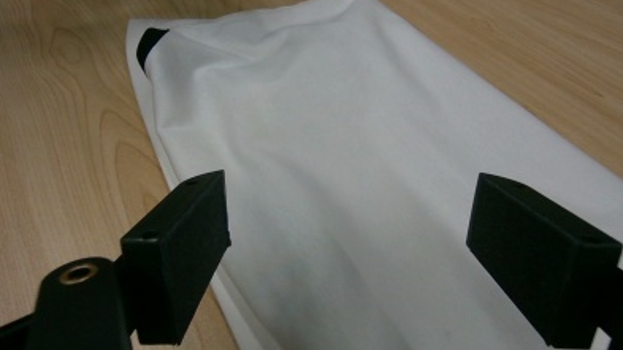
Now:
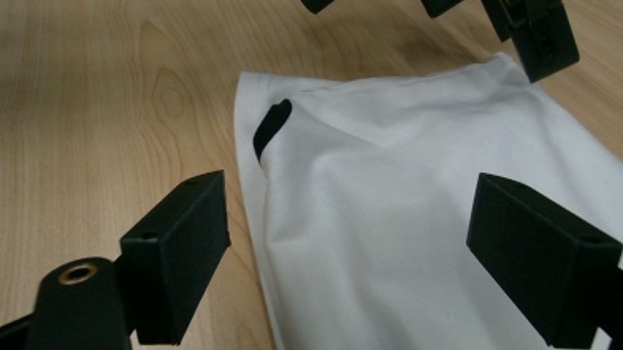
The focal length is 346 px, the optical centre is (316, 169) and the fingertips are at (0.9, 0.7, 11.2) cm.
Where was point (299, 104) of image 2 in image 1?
[182, 36]
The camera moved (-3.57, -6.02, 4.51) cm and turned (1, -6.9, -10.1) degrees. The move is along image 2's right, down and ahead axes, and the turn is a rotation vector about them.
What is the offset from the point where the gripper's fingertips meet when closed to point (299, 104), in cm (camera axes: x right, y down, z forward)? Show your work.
Match in image 1: (182, 36)
Lens distortion: small
Without the rotation = (182, 36) rotated by (-1, 6.9, 10.1) degrees = (252, 30)
Shift in y = 30 - 104 = -74 px
Pixels from centre = 30 - 169 = -139 px
Depth = (focal length * move down - pixels from centre * move ahead) / shift = (346 * (-6.02) - (-139) * 4.51) / (-74) = (-2082.92 - (-626.89)) / (-74) = -1456.03 / (-74) = 19.7 cm
Right of the camera = (x - centre x) * depth / focal length = (299 - 316) * 19.7 / 346 = -1.0 cm
Down from the camera = (y - centre y) * depth / focal length = (104 - 169) * 19.7 / 346 = -3.7 cm
From the fingertips = (right, down, depth) - fingertips = (-1.0, -3.7, 19.7) - (0.9, 0.7, 11.2) = (-1.9, -4.4, 8.5) cm
Between the fingers? no
